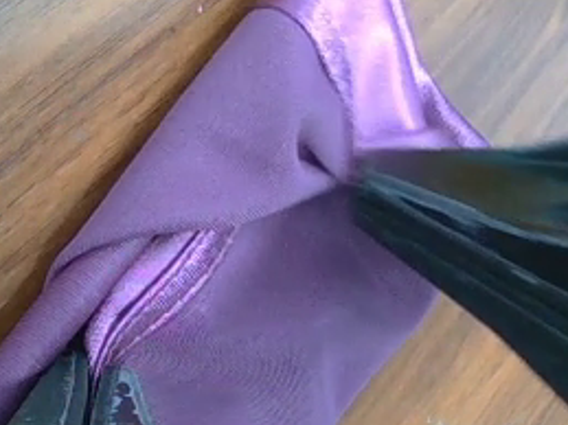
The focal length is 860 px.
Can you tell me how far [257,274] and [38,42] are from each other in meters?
0.061

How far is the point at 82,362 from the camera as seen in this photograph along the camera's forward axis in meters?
0.137

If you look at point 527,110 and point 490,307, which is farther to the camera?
point 527,110

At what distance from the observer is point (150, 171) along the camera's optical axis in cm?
14.6

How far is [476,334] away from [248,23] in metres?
0.136

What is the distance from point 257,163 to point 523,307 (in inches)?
2.00

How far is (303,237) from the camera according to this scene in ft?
0.572

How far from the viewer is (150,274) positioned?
0.477 feet

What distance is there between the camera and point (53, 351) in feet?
0.446

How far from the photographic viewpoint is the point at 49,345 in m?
0.135

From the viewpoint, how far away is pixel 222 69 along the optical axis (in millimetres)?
156

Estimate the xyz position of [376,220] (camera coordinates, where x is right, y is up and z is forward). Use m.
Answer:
(0.017, -0.002, 0.171)

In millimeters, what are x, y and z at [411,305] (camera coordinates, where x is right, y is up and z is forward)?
(28, -21, 197)

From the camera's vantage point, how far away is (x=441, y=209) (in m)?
0.153

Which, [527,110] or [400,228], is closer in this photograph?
[400,228]

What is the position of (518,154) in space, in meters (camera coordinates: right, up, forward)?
(0.043, 0.011, 0.169)

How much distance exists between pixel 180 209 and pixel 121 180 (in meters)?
0.011

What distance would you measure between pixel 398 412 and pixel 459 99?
8.4 cm

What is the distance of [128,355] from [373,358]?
0.224 ft

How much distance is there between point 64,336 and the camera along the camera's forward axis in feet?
0.449
